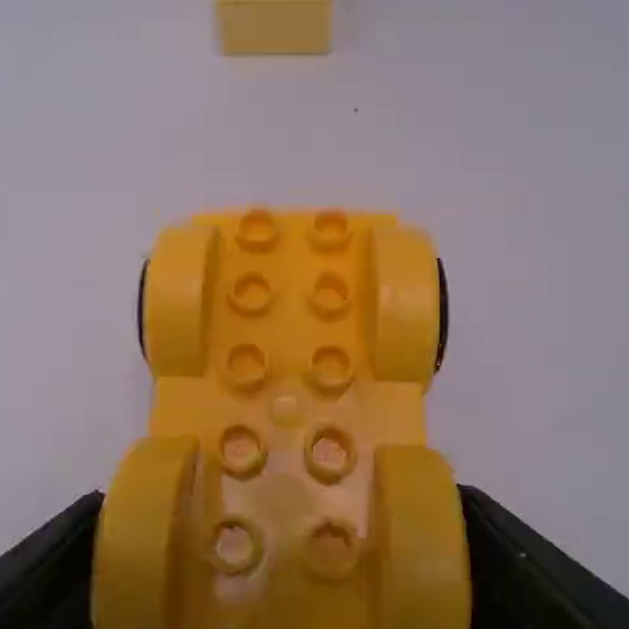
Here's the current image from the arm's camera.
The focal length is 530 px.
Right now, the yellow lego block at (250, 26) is 13 cm from the gripper tips.
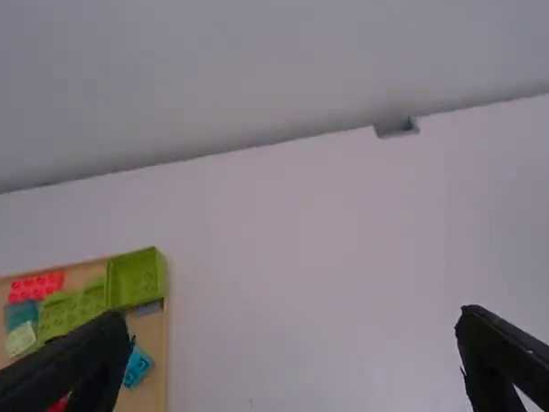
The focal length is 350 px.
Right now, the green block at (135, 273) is 39 cm from the gripper tips.
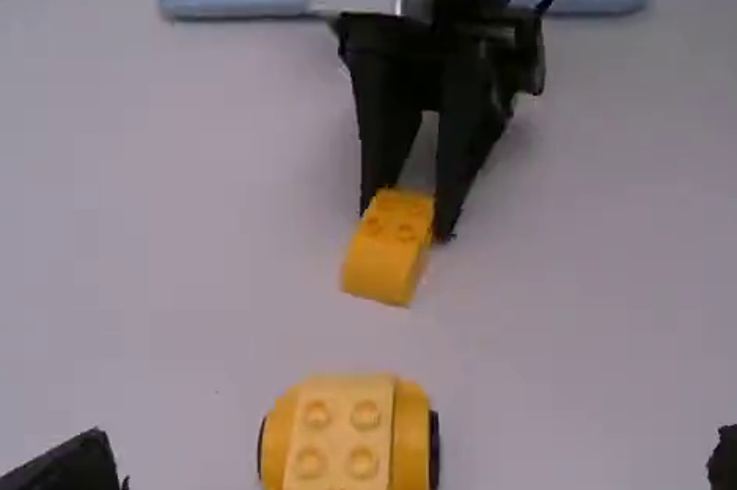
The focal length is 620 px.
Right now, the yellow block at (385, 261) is 18 cm from the gripper tips.
